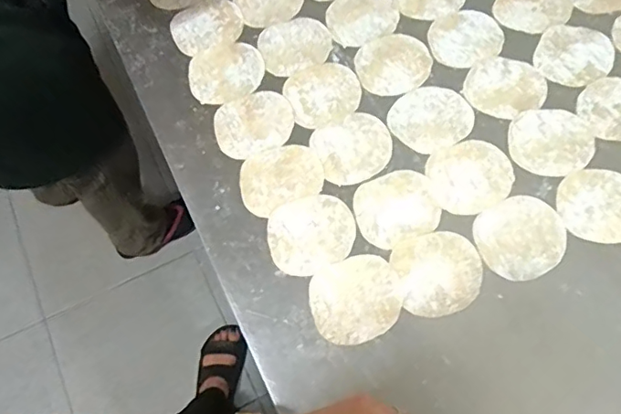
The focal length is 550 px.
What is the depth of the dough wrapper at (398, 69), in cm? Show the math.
Edge pixels: (353, 61), (433, 61)
Real size ≈ 8.9 cm
Apparent size = 433 − 353 = 80 px
Depth = focal length × real size / apparent size = 550 × 8.9 / 80 = 61.2 cm
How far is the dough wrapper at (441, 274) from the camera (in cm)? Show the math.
Edge pixels: (390, 265), (482, 265)
Real size ≈ 8.7 cm
Apparent size = 482 − 390 = 92 px
Depth = focal length × real size / apparent size = 550 × 8.7 / 92 = 52.0 cm
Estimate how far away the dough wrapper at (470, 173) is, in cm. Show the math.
Edge pixels: (425, 174), (514, 174)
Real size ≈ 9.0 cm
Apparent size = 514 − 425 = 89 px
Depth = focal length × real size / apparent size = 550 × 9.0 / 89 = 55.6 cm
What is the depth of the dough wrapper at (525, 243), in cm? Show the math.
Edge pixels: (473, 238), (567, 238)
Real size ≈ 9.0 cm
Apparent size = 567 − 473 = 94 px
Depth = focal length × real size / apparent size = 550 × 9.0 / 94 = 52.7 cm
